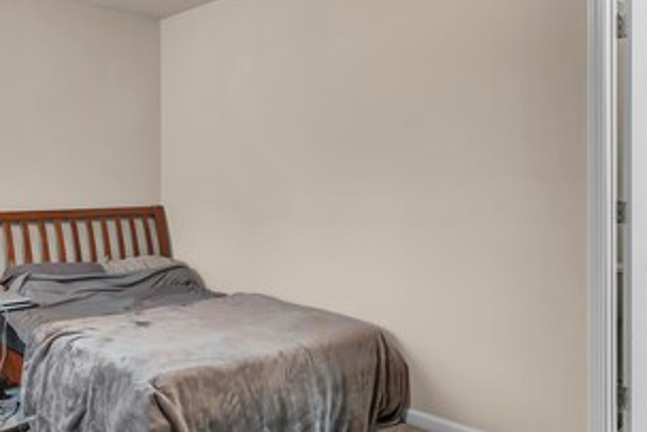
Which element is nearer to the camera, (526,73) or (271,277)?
(526,73)

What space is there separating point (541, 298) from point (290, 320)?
4.08ft

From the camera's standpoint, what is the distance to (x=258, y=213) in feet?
14.3

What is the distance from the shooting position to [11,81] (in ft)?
13.6

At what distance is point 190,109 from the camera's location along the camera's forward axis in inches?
190

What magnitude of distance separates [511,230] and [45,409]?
2.36 m

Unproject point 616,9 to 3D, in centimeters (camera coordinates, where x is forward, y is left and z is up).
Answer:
(287, -120, 87)

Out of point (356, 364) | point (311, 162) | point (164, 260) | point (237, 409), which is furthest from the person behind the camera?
point (164, 260)

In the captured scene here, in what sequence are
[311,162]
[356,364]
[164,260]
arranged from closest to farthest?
[356,364]
[311,162]
[164,260]

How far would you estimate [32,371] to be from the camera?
3166 millimetres

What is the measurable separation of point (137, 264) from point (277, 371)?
196cm

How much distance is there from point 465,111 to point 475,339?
3.60ft

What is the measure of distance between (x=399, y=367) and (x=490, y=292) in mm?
640

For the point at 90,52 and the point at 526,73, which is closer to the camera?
the point at 526,73

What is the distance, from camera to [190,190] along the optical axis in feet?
16.0

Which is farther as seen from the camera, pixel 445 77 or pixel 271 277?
pixel 271 277

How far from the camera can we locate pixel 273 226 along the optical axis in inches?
169

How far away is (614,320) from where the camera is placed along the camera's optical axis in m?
2.92

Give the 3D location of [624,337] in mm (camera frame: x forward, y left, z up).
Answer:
(2987, -1241, -499)

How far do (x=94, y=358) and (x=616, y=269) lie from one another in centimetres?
226

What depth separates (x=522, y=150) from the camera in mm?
3102

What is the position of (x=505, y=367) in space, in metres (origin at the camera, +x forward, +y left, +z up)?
(3.21, -0.82, -0.69)

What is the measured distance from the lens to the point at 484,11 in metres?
3.17
